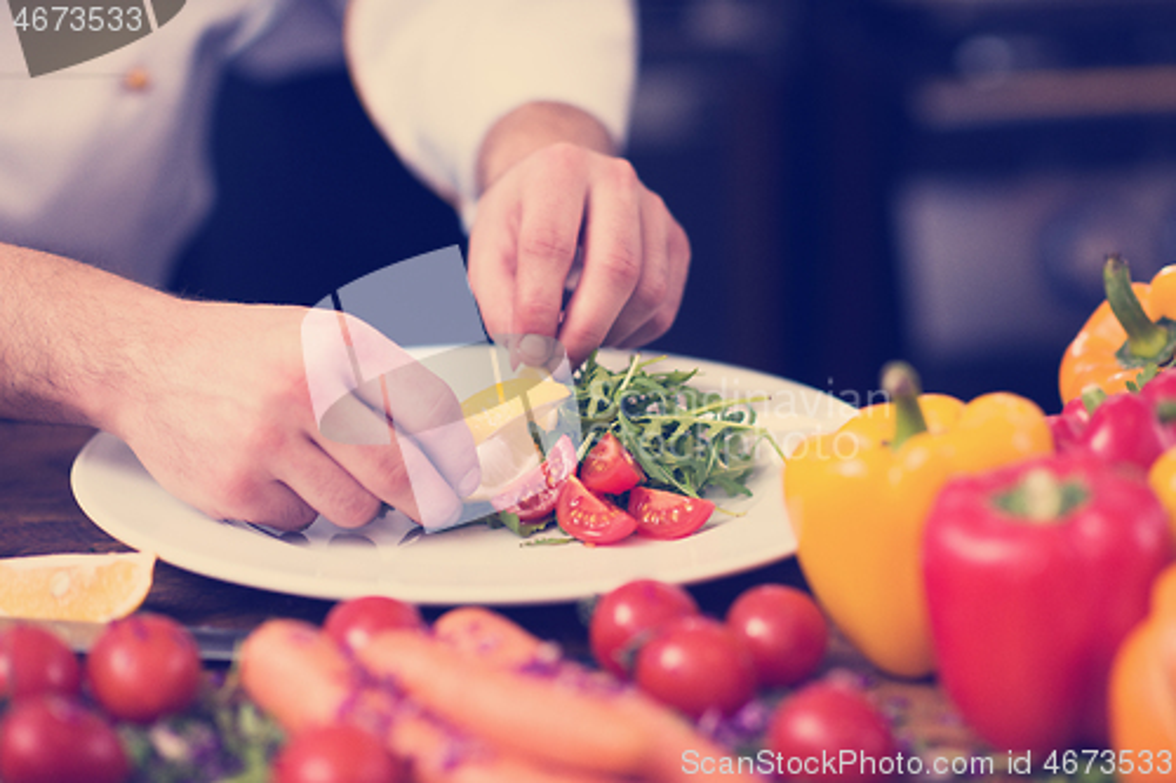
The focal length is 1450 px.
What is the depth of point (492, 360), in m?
0.686
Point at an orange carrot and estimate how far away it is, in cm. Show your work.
Pixel: (542, 708)
Edge pixels: (363, 652), (753, 779)
Size in pixels = √((753 - 363)² + (779 - 652)²) = 410 px
Physical size ≈ 11.6 cm
Depth = focal length × physical size / size in pixels = 1450 × 11.6 / 410 = 41.0 cm
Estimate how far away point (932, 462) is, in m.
0.473
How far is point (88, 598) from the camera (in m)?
0.537
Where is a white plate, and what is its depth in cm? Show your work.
Pixel: (462, 549)
Edge pixels: (102, 527), (779, 499)
Size in pixels = √((779 - 102)² + (527 - 499)²) = 678 px
Physical size ≈ 26.6 cm
Depth = focal length × physical size / size in pixels = 1450 × 26.6 / 678 = 56.9 cm
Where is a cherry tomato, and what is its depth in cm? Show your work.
Pixel: (335, 758)
Edge pixels: (278, 758), (398, 765)
Size in pixels = √((398 - 278)² + (765 - 758)²) = 120 px
Physical size ≈ 3.3 cm
Depth = focal length × physical size / size in pixels = 1450 × 3.3 / 120 = 39.9 cm
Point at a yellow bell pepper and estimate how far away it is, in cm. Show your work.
Pixel: (892, 506)
Edge pixels: (836, 621), (949, 398)
Size in pixels = √((949 - 836)² + (621 - 398)²) = 250 px
Physical size ≈ 8.3 cm
Depth = focal length × physical size / size in pixels = 1450 × 8.3 / 250 = 48.1 cm
